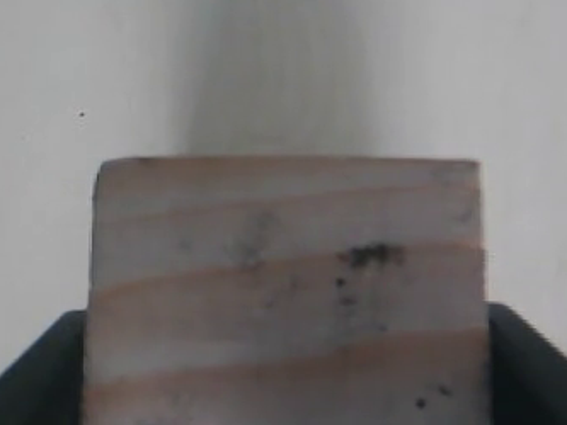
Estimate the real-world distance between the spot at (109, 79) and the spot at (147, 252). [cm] About 22cm apart.
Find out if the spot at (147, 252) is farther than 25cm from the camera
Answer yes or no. no
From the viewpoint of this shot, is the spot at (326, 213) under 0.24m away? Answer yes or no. yes
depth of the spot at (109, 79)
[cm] 32cm or so.
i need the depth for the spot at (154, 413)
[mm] I'd estimate 101mm.
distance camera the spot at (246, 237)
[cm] Estimated at 10cm.
